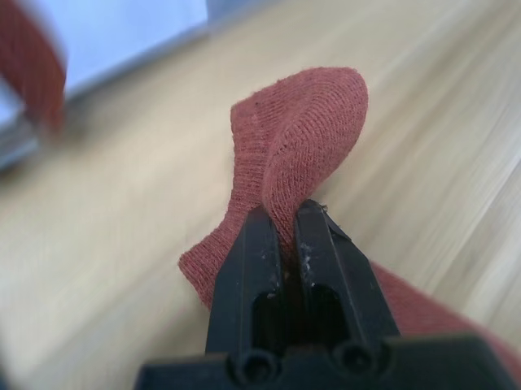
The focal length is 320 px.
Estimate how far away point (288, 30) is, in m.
0.264
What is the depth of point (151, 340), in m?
0.135
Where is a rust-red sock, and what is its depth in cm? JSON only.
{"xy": [298, 138], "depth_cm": 9.3}
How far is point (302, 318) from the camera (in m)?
0.067
